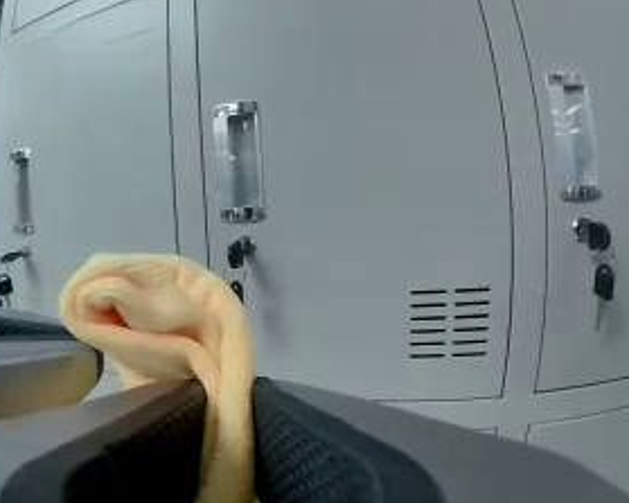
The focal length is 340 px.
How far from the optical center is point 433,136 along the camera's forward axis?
0.27 m

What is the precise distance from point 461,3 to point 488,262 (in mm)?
216

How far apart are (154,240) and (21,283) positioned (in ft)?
0.73

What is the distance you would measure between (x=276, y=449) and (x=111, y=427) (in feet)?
0.16

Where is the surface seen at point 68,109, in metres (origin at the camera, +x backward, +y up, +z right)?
(-0.292, 0.157, -0.268)

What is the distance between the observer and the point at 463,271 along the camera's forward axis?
0.28 metres

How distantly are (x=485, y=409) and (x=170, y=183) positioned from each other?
1.163 ft

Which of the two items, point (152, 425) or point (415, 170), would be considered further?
point (415, 170)

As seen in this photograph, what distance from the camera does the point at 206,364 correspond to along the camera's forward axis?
4.04 inches

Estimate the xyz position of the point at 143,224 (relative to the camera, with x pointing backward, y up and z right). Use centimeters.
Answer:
(-30.1, 2.4, -16.5)

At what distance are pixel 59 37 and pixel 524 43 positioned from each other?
487 millimetres

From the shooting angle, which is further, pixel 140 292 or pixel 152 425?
pixel 140 292

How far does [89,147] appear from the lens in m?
0.30

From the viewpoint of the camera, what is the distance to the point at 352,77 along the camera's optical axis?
0.872 ft

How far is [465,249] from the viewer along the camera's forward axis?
278 millimetres

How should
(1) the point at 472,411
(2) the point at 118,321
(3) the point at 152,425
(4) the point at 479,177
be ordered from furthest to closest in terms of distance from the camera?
(1) the point at 472,411
(4) the point at 479,177
(2) the point at 118,321
(3) the point at 152,425

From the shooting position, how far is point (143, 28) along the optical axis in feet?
0.89

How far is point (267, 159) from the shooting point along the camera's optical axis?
0.28m

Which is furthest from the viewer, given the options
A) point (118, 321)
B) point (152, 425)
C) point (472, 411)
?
point (472, 411)

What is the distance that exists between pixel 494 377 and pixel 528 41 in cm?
28.2

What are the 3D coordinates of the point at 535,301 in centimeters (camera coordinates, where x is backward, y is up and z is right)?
(-27.8, -4.4, 18.6)

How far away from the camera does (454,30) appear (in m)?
0.25

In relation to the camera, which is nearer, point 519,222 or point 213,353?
point 213,353
